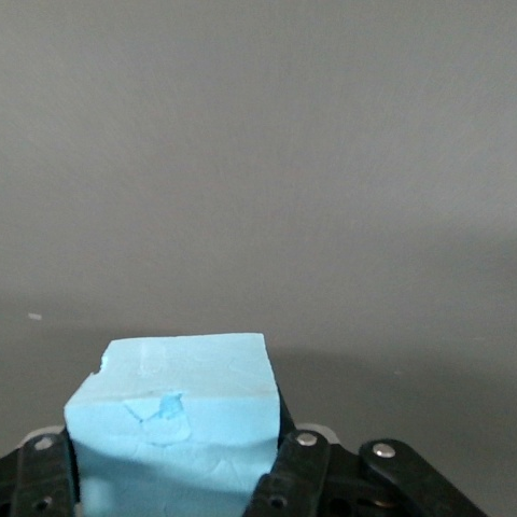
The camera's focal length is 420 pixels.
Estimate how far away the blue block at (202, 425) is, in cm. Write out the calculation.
True size ≈ 6.0 cm
Edge pixels: (67, 425), (278, 425)
Size in the image = 278 − 67 = 211 px
Depth = focal length × true size / size in the image = 420 × 6.0 / 211 = 11.9 cm
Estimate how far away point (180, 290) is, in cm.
26.8
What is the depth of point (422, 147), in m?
0.257
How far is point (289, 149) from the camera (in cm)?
25.8
